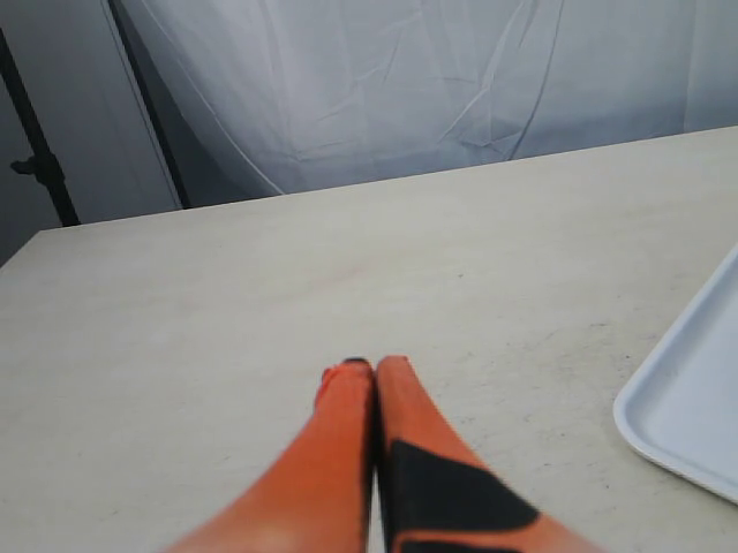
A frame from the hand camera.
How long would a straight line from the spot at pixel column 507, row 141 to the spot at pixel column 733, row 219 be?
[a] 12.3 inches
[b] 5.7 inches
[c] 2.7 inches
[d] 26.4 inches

[a]

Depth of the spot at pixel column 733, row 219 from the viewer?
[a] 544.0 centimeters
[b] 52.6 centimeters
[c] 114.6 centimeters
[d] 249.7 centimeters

[b]

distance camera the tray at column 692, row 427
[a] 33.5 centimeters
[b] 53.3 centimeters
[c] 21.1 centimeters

[a]

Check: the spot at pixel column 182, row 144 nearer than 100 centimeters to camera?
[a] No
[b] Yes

[b]

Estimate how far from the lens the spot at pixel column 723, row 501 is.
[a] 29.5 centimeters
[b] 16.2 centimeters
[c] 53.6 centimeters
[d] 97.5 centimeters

[a]

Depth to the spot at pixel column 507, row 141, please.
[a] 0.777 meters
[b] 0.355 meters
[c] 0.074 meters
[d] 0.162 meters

[a]

